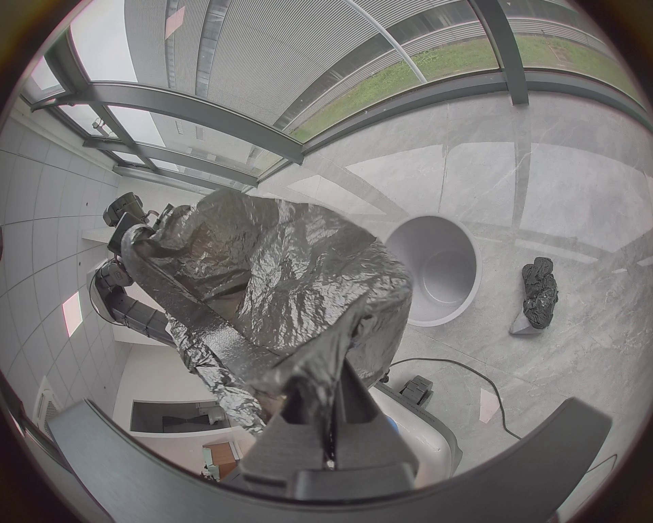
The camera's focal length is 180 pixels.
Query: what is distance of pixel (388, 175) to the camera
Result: 69.5 cm
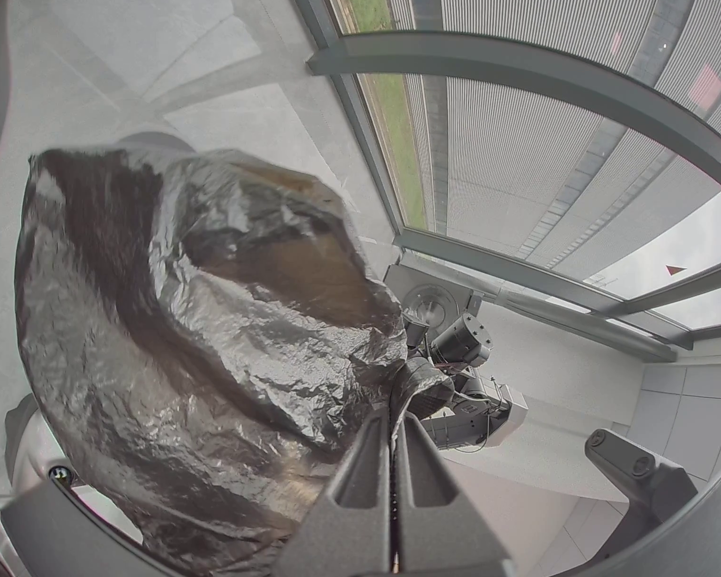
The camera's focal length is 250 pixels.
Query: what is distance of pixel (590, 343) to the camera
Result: 158.6 cm
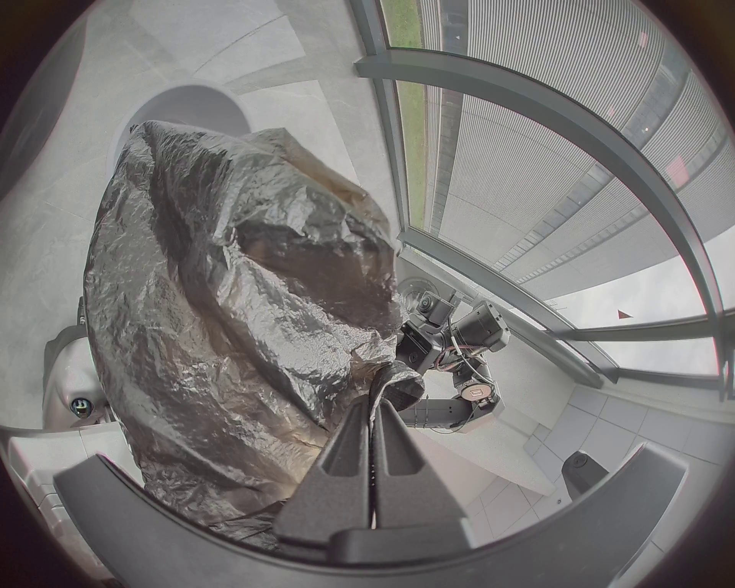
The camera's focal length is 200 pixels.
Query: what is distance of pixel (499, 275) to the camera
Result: 159.5 cm
